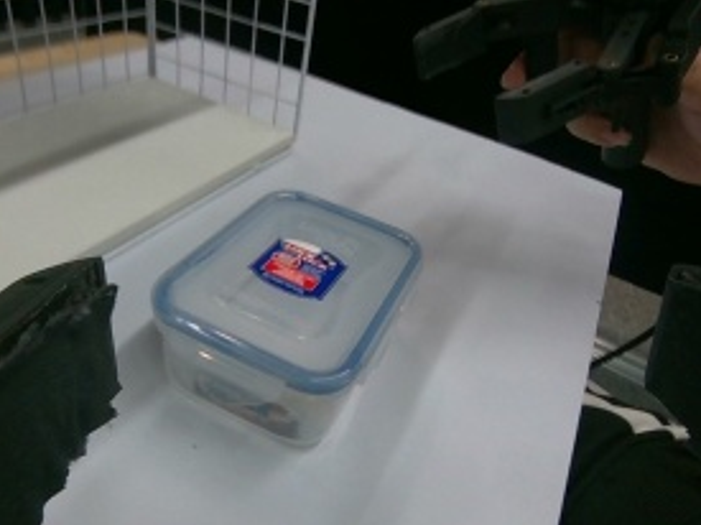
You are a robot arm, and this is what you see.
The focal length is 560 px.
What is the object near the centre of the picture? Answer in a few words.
A clear plastic box with a lid
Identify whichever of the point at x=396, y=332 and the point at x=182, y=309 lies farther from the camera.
I'd go with the point at x=396, y=332.
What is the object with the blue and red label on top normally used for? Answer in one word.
Storage
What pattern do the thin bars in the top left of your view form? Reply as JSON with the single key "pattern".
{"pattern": "grid"}
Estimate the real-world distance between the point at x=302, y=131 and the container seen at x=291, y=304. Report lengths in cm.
roughly 29.4 cm
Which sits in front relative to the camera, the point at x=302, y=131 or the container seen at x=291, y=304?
The container seen at x=291, y=304 is closest.
